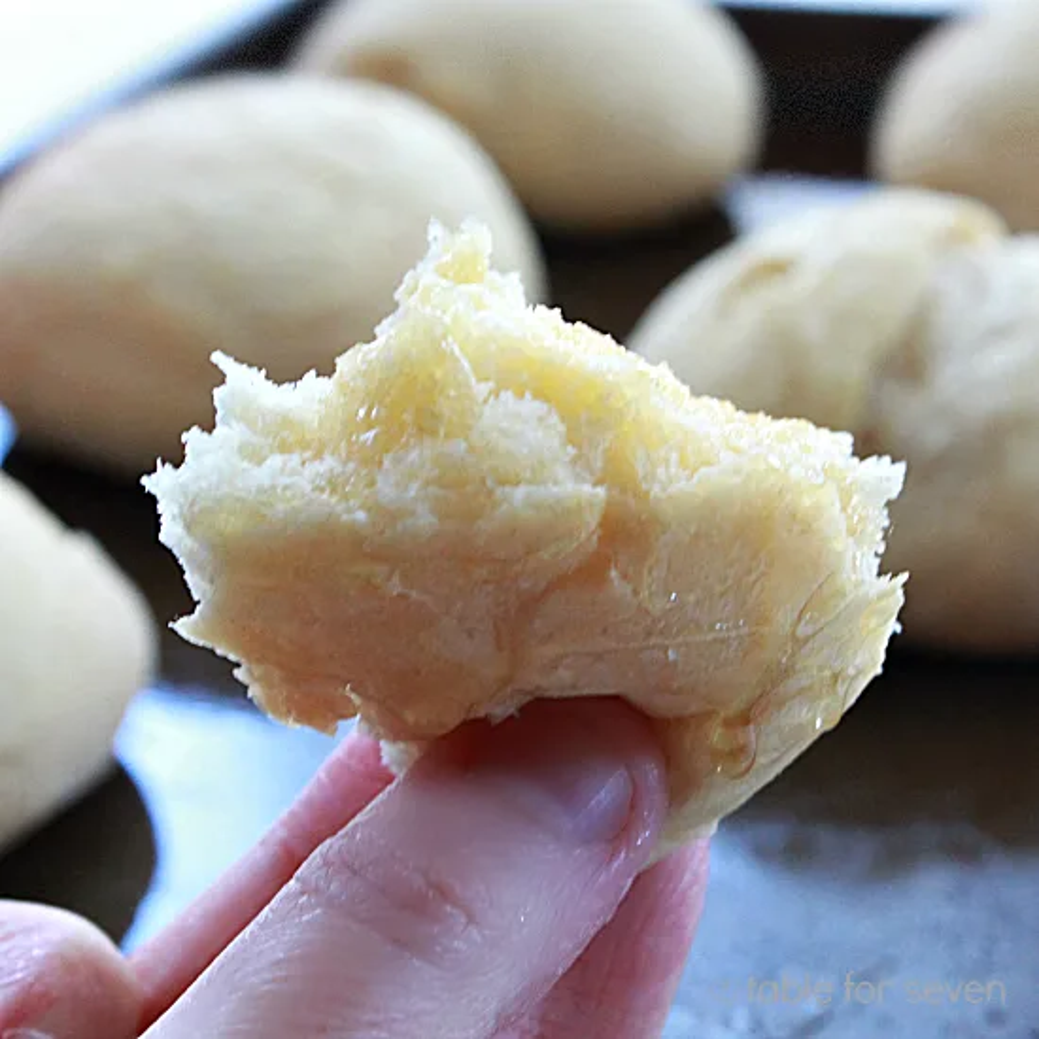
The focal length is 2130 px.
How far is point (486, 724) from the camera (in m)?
0.19
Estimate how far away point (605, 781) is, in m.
0.18
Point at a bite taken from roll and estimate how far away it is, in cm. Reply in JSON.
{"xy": [531, 541], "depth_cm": 17.4}
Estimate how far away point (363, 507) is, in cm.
17.4
